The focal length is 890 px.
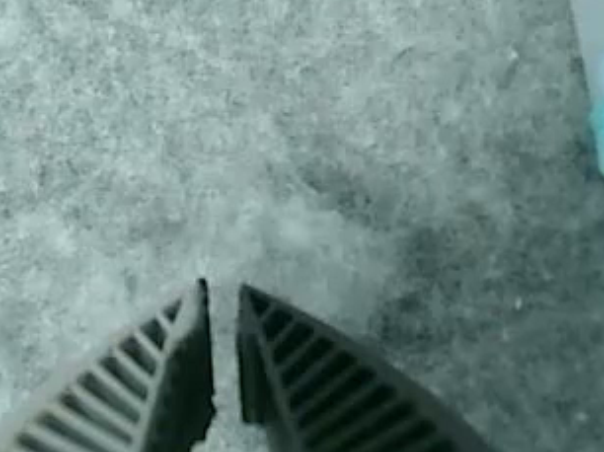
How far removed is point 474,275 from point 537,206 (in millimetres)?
15

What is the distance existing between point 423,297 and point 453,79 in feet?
0.124

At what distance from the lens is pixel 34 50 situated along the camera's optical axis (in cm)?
17.2

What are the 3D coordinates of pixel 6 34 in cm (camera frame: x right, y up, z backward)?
(-5.8, 3.8, -17.4)

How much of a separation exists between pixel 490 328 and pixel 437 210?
0.070 ft

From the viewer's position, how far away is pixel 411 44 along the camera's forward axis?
155 mm

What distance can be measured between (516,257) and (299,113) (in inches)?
1.78

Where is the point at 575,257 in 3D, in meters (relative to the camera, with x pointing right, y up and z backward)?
(0.044, -0.005, -0.145)

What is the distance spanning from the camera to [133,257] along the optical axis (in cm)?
16.3

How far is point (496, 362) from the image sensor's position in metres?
0.147

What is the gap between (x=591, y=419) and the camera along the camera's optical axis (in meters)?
0.142

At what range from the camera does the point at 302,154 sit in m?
0.158

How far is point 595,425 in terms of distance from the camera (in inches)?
5.60

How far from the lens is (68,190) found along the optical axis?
0.550 ft

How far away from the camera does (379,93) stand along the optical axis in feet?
0.511

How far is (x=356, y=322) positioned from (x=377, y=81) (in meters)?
0.042

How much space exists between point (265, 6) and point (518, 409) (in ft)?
0.272

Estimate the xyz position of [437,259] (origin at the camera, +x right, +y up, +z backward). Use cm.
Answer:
(2.3, -0.6, -15.0)
